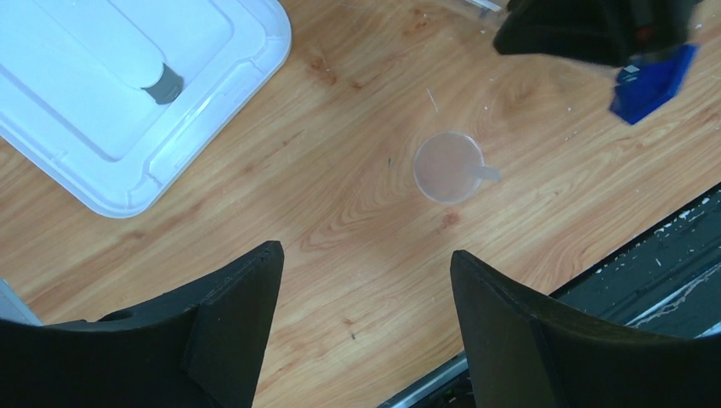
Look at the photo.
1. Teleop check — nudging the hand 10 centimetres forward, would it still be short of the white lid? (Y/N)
Y.
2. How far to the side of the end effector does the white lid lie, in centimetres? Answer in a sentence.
Seen from the wrist camera, the white lid is offset from the fingertips by 21.9 centimetres left.
